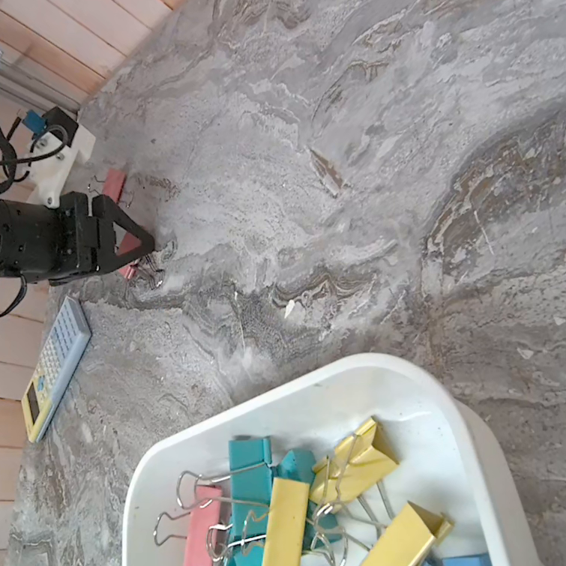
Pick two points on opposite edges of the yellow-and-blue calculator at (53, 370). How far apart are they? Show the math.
Actual span ≈ 17.4 cm
Endpoints: (27, 433), (81, 307)
Span in the image = sqrt((81 - 27)^2 + (433 - 307)^2) = 137 px
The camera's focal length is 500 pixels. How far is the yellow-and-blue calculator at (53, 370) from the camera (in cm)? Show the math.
Distance = focal length * actual span / span in the image = 500 * 17.4 / 137 = 63.5 cm
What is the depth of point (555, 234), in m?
0.239
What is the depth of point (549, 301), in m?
0.235
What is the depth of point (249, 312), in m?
0.396
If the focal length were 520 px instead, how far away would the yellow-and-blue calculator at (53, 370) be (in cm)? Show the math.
Distance = focal length * actual span / span in the image = 520 * 17.4 / 137 = 66.0 cm
